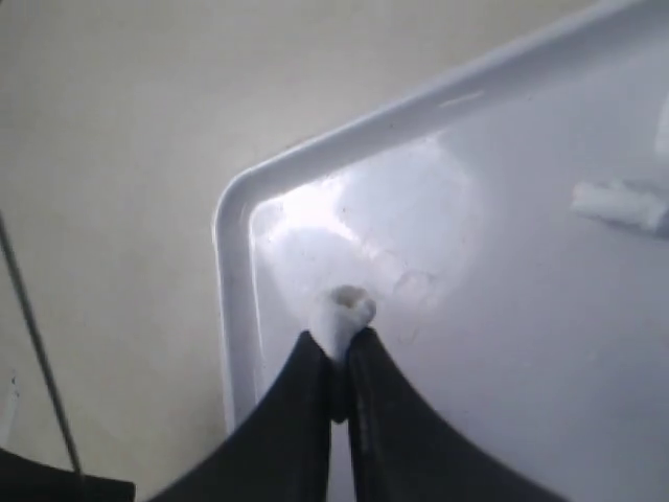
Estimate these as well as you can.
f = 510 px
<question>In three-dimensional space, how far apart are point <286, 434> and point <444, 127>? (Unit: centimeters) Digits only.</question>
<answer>16.6</answer>
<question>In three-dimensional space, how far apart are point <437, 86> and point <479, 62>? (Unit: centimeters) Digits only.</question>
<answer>1.8</answer>
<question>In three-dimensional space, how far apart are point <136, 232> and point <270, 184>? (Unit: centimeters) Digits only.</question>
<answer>12.6</answer>
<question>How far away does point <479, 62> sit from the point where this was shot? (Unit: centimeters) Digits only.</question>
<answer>20.9</answer>
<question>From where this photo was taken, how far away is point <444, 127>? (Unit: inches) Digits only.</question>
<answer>8.5</answer>
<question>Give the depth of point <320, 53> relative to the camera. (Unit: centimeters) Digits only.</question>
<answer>26.7</answer>
